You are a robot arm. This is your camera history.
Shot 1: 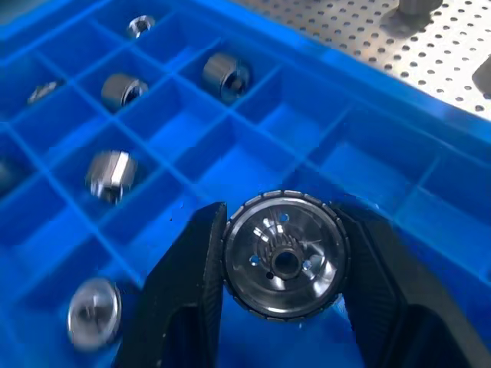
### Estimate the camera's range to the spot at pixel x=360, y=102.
170 millimeters

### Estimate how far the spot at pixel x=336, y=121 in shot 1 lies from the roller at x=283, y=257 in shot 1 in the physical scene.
120 millimeters

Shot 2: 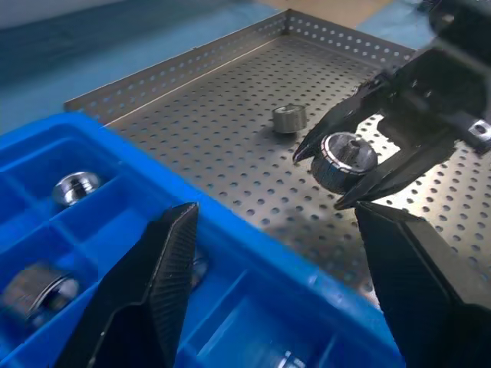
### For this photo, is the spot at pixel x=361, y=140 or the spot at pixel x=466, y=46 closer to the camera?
the spot at pixel x=466, y=46

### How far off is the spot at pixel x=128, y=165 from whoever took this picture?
194 millimeters

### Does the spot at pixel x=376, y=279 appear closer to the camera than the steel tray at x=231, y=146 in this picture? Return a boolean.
true

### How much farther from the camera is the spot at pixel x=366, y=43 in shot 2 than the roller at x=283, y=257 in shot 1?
362 millimeters

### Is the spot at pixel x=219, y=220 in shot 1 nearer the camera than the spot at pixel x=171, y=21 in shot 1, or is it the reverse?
the spot at pixel x=219, y=220 in shot 1

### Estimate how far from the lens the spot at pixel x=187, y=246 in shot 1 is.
76 millimeters

